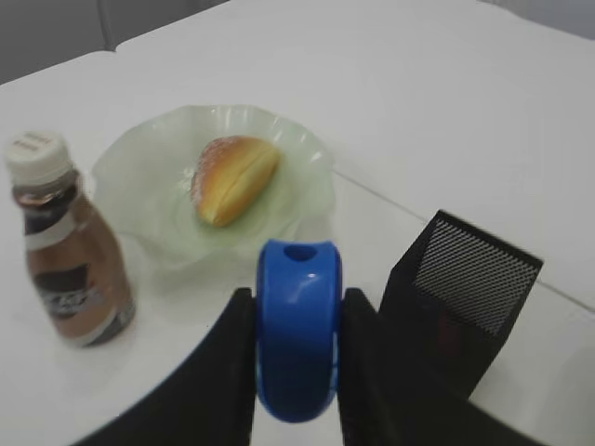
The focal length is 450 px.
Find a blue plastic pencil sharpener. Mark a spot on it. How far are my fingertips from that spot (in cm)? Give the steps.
Where the fingertips would meet: pixel (295, 301), depth ≈ 12.1 cm
Blue plastic pencil sharpener: pixel (297, 326), depth ≈ 10.2 cm
Forward = object depth − fingertip depth = 10.2 − 12.1 = -1.9 cm
Right of the fingertips ≈ 0.1 cm
Down from the fingertips ≈ 0.2 cm
Straight-line distance = √(forward² + right² + down²) = √((-1.9)² + 0.1² + 0.2²) = 1.9 cm
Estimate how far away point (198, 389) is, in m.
0.074
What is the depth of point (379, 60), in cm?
70.7
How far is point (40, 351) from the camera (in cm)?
34.3
